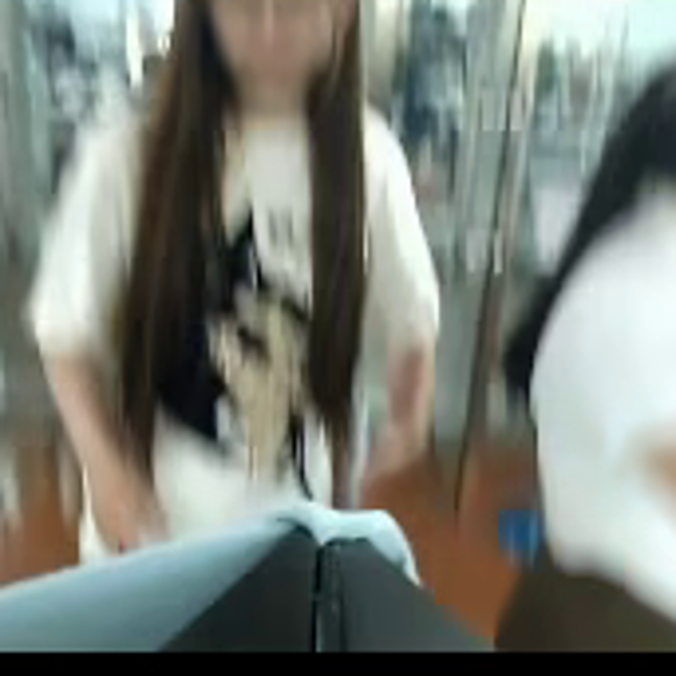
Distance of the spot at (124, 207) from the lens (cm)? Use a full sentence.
In camera coordinates, the spot at (124, 207) has a depth of 89.8 cm.
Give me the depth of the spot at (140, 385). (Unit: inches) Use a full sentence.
The estimated depth of the spot at (140, 385) from the camera is 37.3 in.
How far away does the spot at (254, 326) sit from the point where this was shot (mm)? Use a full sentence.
The z-distance from the camera to the spot at (254, 326) is 936 mm.
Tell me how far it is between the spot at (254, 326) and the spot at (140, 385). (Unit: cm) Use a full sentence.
In the real scene, the spot at (254, 326) and the spot at (140, 385) are separated by 13.8 cm, point to point.
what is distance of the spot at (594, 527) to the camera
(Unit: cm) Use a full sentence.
Relative to the camera, the spot at (594, 527) sits at a depth of 82.3 cm.
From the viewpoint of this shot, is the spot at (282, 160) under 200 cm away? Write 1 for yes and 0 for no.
1
